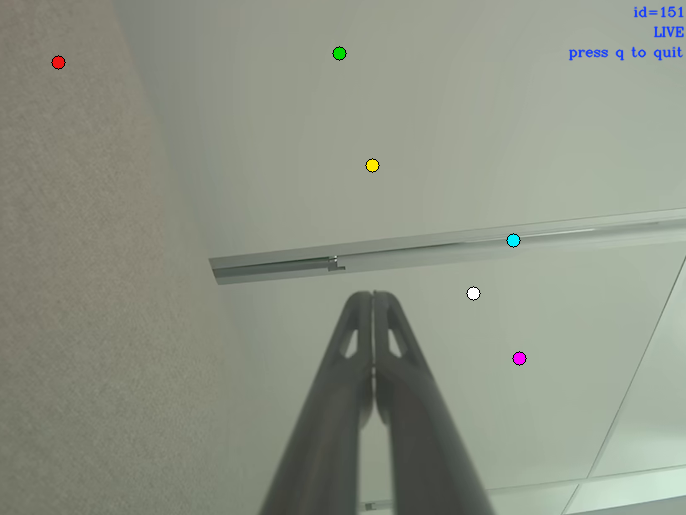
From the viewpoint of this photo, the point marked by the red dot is 251 mm away.
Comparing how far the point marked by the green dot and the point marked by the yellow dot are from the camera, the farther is the point marked by the yellow dot.
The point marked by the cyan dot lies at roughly 807 mm from the camera.
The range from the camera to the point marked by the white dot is 880 mm.
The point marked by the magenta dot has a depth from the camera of 986 mm.
